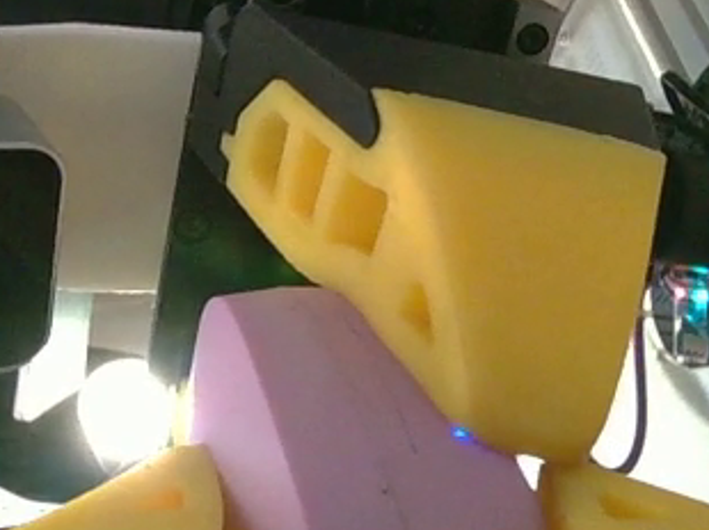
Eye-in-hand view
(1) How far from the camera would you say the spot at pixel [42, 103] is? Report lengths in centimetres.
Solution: ~15cm
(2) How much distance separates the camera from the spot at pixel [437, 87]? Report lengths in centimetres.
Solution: ~10cm
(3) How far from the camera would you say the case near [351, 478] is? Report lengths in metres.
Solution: ~0.08m
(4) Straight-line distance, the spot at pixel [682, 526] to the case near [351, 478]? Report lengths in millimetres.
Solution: ~28mm
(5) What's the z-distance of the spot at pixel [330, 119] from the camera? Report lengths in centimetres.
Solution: ~10cm
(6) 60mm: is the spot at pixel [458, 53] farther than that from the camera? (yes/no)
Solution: yes
